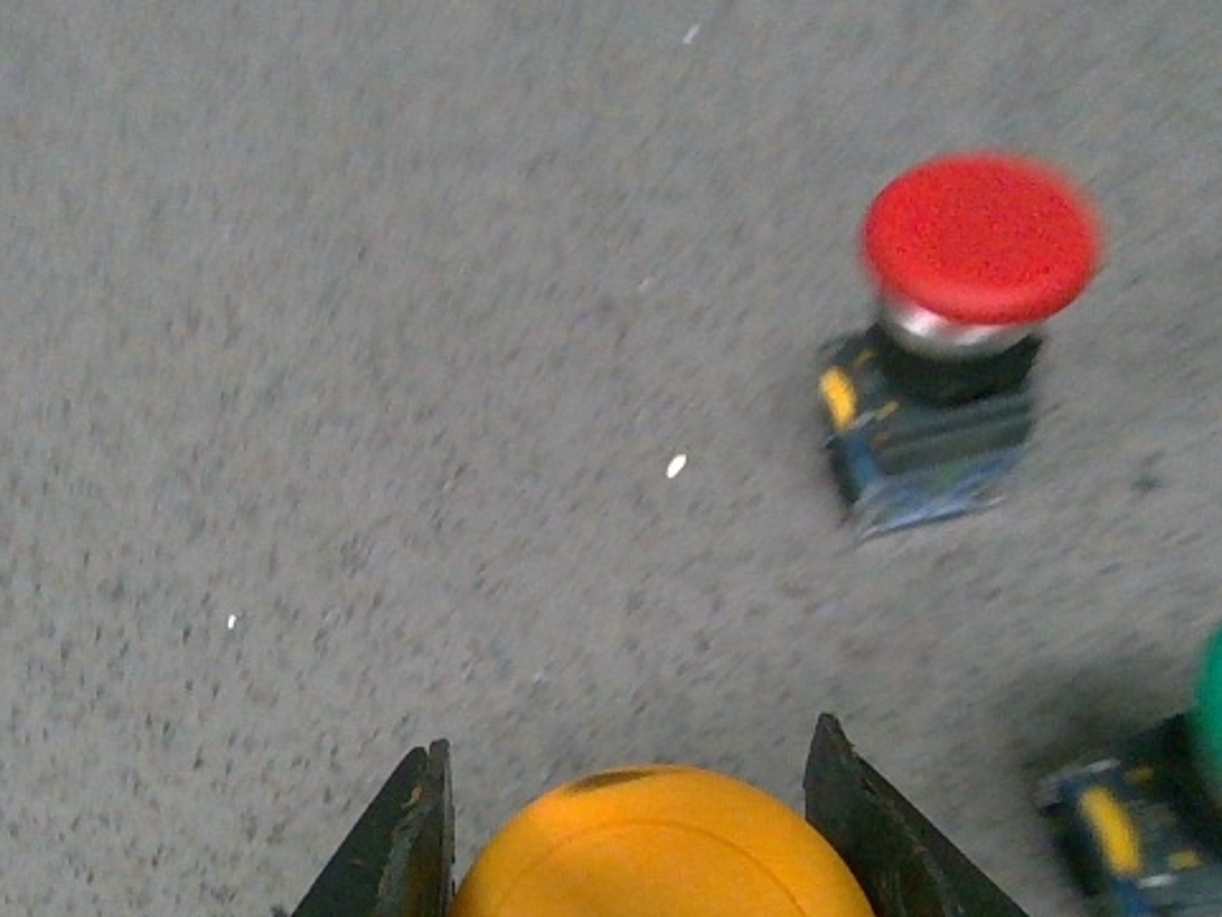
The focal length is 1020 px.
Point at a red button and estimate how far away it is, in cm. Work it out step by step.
Location: (981, 240)
Edge pixels: (865, 240), (1098, 240)
Span in pixels = 1098 - 865 = 233 px
True span ≈ 3.7 cm
Depth = focal length · true span / span in pixels = 1020 · 3.7 / 233 = 16.2 cm
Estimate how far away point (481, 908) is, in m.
0.08
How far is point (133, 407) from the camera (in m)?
0.28
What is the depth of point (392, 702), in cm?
22.5
